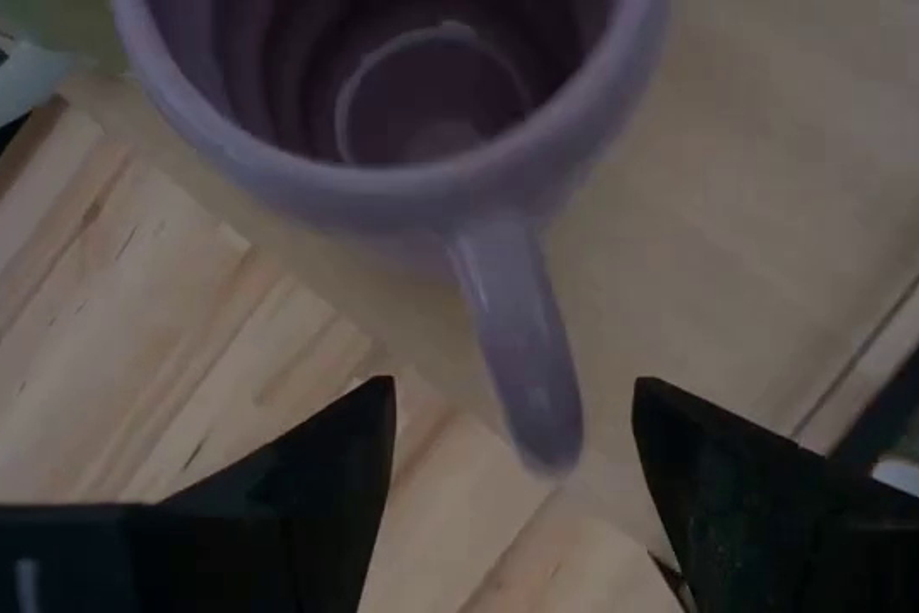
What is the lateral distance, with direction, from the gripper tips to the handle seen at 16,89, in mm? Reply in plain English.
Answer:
The lateral move that lines the hand up with the handle seen at 16,89 is 132 millimeters left.
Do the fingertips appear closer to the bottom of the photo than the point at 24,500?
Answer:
No.
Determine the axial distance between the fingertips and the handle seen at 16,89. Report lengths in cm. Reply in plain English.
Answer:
Depth-wise, along the approach, the handle seen at 16,89 lies in front of the fingers by 5.9 centimeters.
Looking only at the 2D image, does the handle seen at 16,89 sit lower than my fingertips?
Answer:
No.
